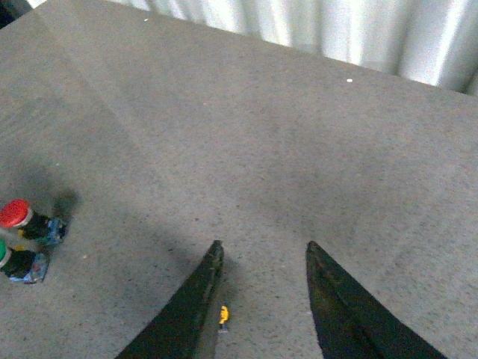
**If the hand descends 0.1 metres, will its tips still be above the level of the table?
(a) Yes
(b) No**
a

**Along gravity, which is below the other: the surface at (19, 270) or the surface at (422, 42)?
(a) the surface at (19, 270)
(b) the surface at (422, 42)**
a

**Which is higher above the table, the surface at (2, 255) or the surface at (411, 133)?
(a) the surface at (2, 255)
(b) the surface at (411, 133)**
a

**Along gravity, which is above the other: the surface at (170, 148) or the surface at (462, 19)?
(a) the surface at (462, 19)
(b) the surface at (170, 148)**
a

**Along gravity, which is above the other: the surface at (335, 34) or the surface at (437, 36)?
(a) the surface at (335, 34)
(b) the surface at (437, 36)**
b

